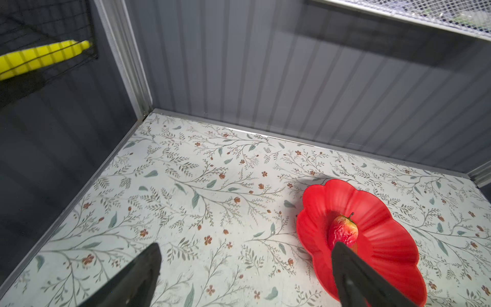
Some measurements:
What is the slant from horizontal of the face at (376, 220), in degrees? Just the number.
49
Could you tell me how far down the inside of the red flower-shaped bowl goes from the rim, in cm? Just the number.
4.8
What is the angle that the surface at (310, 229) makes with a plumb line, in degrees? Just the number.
53
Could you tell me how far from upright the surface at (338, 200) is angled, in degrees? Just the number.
47
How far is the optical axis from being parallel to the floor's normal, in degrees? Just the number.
42
